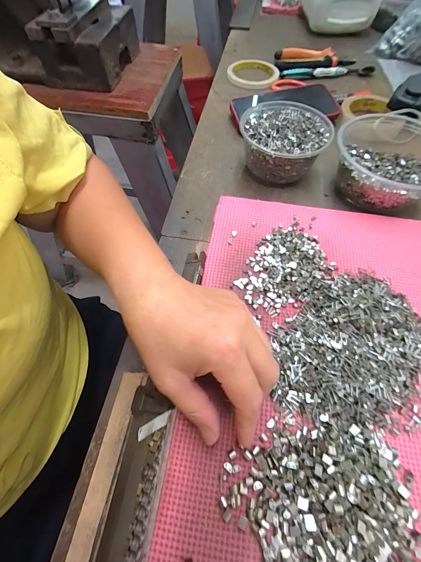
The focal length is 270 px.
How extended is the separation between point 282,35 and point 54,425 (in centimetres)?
101.6

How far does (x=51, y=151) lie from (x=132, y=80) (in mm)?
457

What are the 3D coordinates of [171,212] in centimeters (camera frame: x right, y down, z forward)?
(-5.0, -8.7, 34.1)

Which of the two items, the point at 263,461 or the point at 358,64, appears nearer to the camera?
the point at 263,461

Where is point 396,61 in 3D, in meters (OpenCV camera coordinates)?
(0.382, -0.449, 0.548)

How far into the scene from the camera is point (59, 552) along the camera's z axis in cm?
18.2

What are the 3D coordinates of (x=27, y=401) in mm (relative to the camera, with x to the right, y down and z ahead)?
(-160, 105, 234)

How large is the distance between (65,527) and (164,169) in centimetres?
63.4

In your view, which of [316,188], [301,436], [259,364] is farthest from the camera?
[316,188]

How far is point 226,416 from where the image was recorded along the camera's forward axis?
213 mm

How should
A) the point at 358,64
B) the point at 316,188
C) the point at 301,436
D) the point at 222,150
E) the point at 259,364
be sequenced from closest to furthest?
the point at 259,364
the point at 301,436
the point at 316,188
the point at 222,150
the point at 358,64

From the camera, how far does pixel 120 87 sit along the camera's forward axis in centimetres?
56.5

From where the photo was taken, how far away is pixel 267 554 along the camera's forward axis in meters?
0.170

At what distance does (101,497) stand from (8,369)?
4.55 inches

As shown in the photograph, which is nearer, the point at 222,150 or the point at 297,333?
the point at 297,333

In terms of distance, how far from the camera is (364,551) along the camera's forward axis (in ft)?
0.537

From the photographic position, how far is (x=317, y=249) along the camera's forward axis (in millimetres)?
288

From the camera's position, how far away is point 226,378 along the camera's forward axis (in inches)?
6.35

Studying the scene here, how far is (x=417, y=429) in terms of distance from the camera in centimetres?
20.9

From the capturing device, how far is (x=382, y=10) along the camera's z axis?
58.6 cm

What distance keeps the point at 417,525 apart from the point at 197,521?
14.8 cm

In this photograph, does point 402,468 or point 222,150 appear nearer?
point 402,468

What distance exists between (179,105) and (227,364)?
0.793 metres
